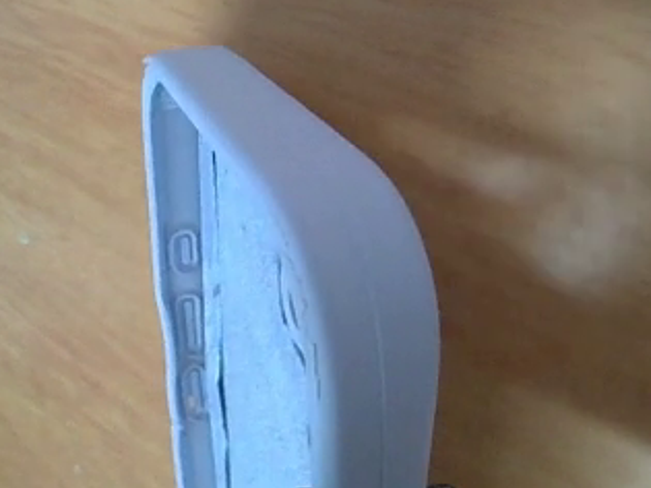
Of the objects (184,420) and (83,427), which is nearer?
(184,420)

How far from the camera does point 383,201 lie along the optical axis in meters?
0.07

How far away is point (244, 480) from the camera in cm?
14.3

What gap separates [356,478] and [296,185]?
1.04 inches

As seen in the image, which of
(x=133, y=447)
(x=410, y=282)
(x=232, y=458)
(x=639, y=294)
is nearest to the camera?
(x=410, y=282)

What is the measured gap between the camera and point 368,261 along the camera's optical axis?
2.75 inches

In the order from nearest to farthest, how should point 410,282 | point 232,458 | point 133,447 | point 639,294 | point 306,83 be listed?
point 410,282 → point 639,294 → point 306,83 → point 232,458 → point 133,447

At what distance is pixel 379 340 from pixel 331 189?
0.047ft

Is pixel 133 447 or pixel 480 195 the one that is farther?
pixel 133 447

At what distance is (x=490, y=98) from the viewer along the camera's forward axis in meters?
0.10

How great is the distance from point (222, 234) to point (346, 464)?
6.3 cm

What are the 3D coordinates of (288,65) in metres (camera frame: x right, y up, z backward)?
(-0.005, 0.026, -0.118)

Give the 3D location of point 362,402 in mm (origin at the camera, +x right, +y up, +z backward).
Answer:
(3, -13, -69)

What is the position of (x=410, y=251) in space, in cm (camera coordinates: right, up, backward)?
(0.7, -0.1, -7.1)

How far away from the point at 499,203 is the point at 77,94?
0.297ft

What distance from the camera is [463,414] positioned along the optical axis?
11.6cm

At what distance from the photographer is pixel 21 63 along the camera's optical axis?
16.5 cm

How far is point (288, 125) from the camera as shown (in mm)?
84

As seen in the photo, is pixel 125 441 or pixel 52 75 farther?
pixel 125 441

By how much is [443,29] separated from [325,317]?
0.05 metres

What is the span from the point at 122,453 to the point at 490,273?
117 millimetres

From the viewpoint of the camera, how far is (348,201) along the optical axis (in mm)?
73

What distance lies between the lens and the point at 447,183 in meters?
0.11
